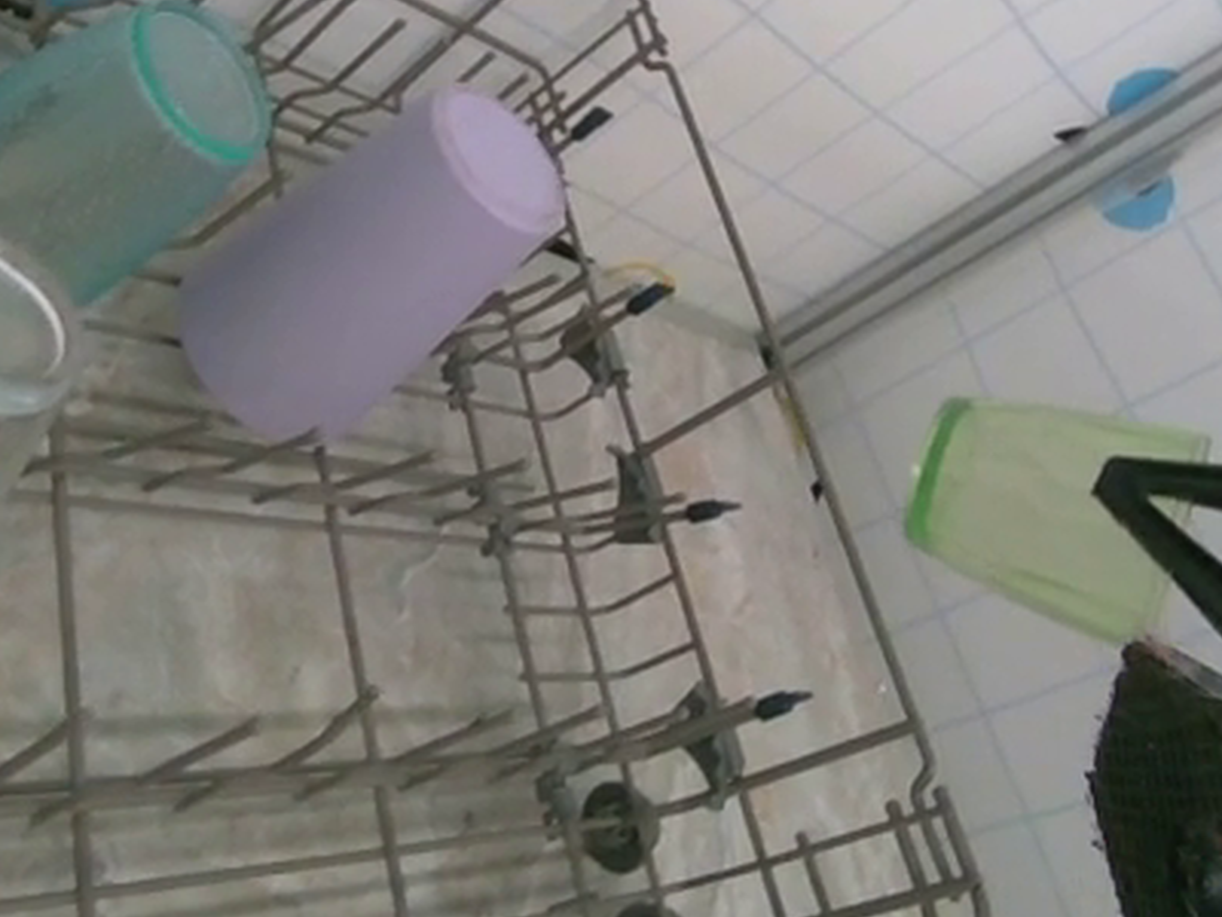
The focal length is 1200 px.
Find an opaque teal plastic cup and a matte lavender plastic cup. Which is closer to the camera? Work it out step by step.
Opaque teal plastic cup: pixel (90, 151), depth ≈ 33.8 cm
Matte lavender plastic cup: pixel (368, 301), depth ≈ 39.5 cm
Comparison: 33.8 < 39.5
Answer: opaque teal plastic cup
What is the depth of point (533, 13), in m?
0.61
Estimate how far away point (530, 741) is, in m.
0.43
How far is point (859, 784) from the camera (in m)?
0.68
